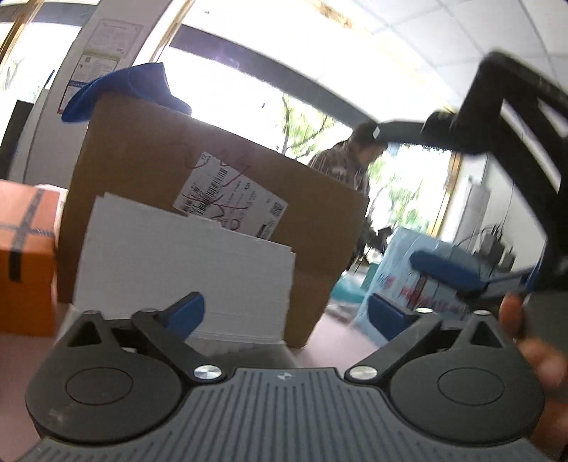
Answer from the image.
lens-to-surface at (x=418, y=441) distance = 0.03 m
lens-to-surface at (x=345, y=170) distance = 1.28 m
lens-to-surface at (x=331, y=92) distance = 3.68 m
